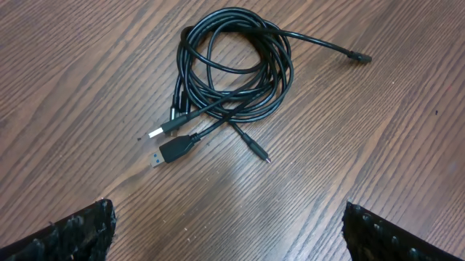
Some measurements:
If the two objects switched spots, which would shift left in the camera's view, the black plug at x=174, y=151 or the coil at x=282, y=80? the coil
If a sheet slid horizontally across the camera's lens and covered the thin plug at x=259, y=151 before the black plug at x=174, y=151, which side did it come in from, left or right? right
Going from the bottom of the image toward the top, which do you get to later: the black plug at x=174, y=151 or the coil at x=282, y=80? the coil
